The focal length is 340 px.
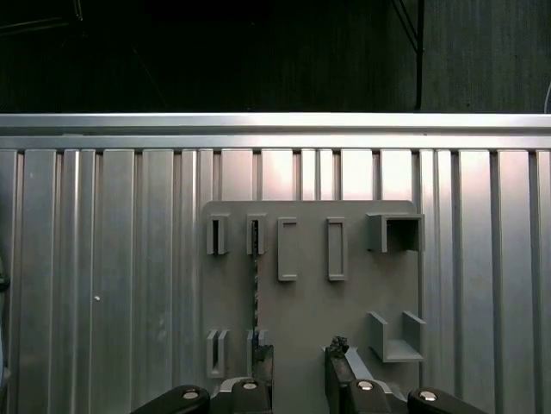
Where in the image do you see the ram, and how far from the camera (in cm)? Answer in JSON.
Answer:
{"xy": [256, 294], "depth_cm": 32.6}

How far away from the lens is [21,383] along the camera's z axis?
1.086ft

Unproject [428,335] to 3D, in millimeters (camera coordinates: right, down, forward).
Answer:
(153, 122, 335)

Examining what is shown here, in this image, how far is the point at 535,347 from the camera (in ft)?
1.101

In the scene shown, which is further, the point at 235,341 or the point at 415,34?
the point at 415,34

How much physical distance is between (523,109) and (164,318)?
1.362m

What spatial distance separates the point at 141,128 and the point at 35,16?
1.247 m

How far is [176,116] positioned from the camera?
340 millimetres

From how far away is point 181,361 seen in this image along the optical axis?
33.2 centimetres

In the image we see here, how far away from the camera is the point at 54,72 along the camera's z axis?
1172mm

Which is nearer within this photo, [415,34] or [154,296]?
[154,296]

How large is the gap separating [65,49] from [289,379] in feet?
4.407

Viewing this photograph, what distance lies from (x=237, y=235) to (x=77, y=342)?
19.1 centimetres

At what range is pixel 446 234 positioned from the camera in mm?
339

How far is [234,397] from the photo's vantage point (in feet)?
0.358

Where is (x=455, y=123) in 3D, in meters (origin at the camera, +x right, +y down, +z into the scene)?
(0.184, -0.089, 0.342)

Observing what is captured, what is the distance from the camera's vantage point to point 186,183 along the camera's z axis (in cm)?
33.9

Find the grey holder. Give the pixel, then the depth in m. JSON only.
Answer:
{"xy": [309, 310], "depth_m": 0.329}
